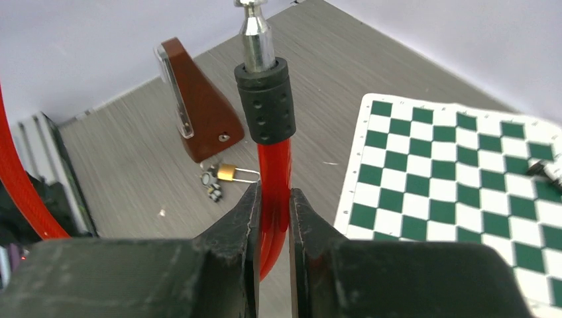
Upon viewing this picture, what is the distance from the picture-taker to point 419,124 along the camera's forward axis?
0.516m

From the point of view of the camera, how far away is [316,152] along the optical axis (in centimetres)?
50.7

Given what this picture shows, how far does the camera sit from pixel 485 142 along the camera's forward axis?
484 millimetres

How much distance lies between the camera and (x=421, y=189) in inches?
17.70

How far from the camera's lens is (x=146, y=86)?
643 mm

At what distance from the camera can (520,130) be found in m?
0.489

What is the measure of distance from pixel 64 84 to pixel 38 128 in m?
0.107

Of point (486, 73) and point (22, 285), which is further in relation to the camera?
point (486, 73)

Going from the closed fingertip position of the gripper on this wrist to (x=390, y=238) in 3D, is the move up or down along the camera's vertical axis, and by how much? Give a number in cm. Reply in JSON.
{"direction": "down", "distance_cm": 9.8}

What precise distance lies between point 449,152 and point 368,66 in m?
0.249

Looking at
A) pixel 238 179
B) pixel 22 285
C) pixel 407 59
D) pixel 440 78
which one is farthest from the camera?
pixel 407 59

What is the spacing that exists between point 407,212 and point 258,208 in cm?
38.2

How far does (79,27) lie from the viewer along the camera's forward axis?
1.856 feet

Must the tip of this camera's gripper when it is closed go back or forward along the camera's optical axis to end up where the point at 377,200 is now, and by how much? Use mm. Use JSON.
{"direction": "forward", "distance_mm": 298}

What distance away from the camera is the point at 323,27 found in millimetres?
697

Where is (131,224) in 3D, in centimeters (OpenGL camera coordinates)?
(-24.7, -10.6, -46.6)

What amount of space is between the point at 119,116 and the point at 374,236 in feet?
1.809

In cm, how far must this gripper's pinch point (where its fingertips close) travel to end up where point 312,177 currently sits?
33.6

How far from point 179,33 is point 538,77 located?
739mm

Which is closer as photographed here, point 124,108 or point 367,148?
point 367,148

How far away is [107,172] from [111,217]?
0.317ft

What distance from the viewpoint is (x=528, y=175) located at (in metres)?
0.445

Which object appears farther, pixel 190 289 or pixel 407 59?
pixel 407 59

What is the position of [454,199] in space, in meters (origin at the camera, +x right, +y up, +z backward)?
(0.263, -0.061, -0.435)

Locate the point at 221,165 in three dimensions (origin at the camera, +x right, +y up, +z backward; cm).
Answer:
(-10.9, -0.9, -50.9)

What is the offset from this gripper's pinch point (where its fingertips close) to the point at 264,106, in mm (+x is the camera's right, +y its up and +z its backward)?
(-3, 35, 51)

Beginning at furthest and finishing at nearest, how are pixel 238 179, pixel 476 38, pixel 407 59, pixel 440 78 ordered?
pixel 407 59
pixel 440 78
pixel 476 38
pixel 238 179
